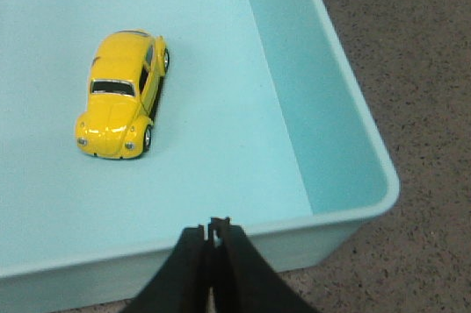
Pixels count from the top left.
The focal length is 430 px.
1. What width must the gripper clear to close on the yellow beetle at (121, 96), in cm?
5
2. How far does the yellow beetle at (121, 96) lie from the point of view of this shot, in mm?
279
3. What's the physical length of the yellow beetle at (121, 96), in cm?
9
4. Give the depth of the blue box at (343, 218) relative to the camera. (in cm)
16
